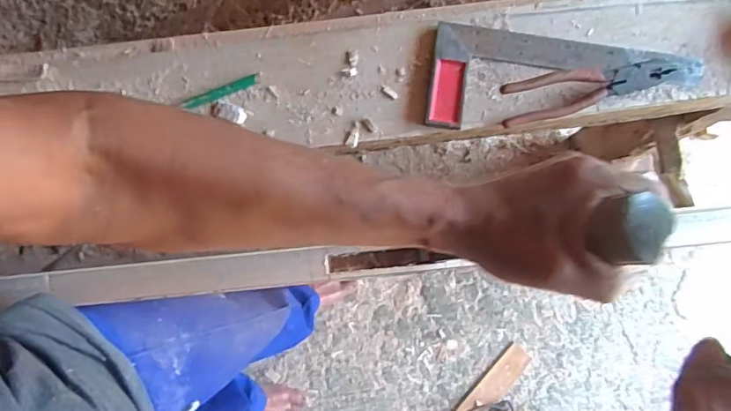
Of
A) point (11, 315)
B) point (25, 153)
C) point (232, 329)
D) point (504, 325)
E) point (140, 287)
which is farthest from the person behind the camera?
point (504, 325)

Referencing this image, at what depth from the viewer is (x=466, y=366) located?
1207 mm

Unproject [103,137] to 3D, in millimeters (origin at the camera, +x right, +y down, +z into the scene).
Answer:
(-133, -35, 263)

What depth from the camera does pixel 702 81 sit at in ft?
1.914

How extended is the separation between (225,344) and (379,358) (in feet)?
1.980

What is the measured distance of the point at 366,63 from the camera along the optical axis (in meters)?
0.595

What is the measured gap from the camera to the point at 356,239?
1.052 feet

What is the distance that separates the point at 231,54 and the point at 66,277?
0.296 m

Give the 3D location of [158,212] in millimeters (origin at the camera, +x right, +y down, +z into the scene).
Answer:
(-113, 4, 282)

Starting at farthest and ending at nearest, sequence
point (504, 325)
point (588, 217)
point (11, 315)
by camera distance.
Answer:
point (504, 325) > point (11, 315) > point (588, 217)

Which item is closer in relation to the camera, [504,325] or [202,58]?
[202,58]

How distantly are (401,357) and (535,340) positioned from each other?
0.320 meters

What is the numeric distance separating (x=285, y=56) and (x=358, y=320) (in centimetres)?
77.0

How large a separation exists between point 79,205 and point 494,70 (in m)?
0.463

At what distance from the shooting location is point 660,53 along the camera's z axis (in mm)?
585

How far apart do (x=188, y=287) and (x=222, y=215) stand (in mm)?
231

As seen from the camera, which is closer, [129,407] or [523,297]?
[129,407]

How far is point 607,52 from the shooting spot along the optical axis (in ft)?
1.935

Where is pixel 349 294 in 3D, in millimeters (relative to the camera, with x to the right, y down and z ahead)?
(-38, 208, 1217)

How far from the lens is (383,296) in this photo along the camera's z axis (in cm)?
123.1

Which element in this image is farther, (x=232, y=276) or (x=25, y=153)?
(x=232, y=276)

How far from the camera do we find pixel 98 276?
48.8 centimetres

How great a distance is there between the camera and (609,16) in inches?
23.56
